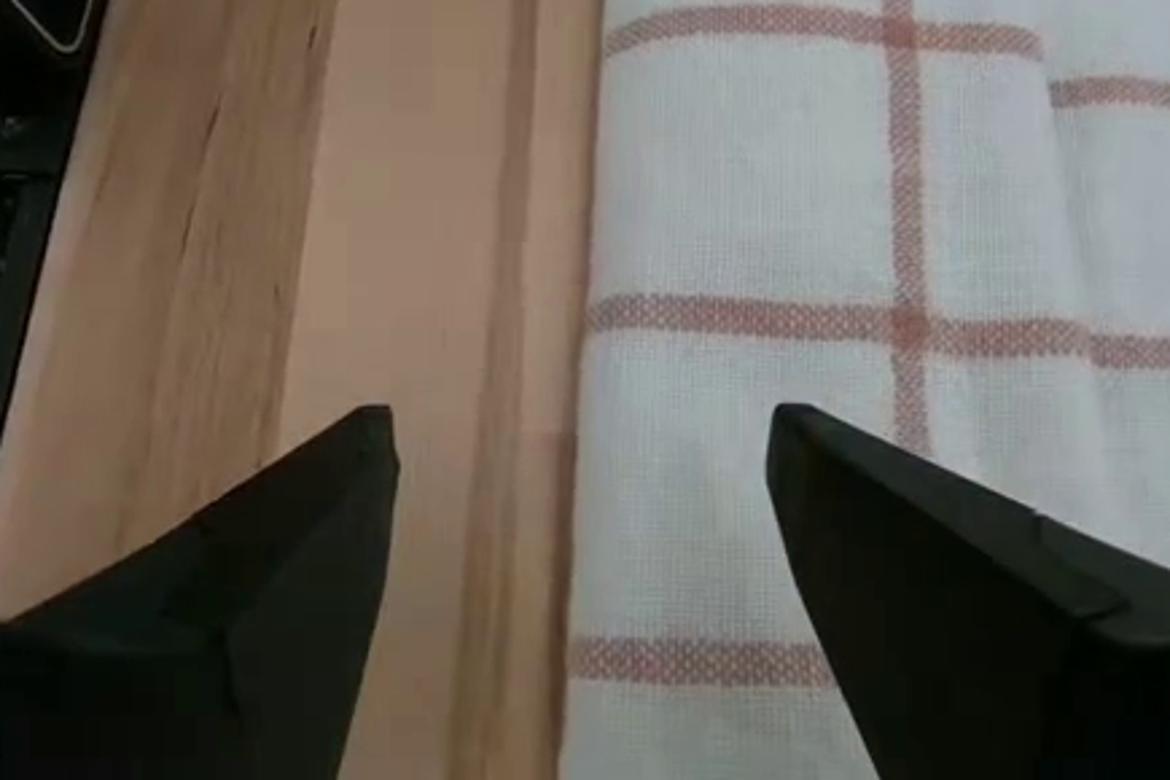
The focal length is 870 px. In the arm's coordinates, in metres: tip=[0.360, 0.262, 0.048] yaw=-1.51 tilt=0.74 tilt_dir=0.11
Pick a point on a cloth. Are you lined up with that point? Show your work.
Cloth: at (988, 133)
Spot straight below the gripper: (585, 501)
Offset right in the image ≈ 0.079 m
Offset up in the image ≈ 0.068 m
Image right, in the arm's axes = (cos(yaw), sin(yaw)) = (cos(-1.51), sin(-1.51)) = (0.061, -0.998)
Image up, in the arm's axes = (-sin(yaw), cos(yaw)) = (0.998, 0.061)
Move = offset right · image right + offset up · image up = 0.079 · (0.061, -0.998) + 0.068 · (0.998, 0.061) = (0.073, -0.075) m
Target = tip + move = (0.360, 0.262) + (0.073, -0.075) = (0.433, 0.187) m
Length of the move = √(0.073² + (-0.075)²) = 0.105 m
Lined up (within 0.02 m)? 0.105 ≥ 0.02, so no
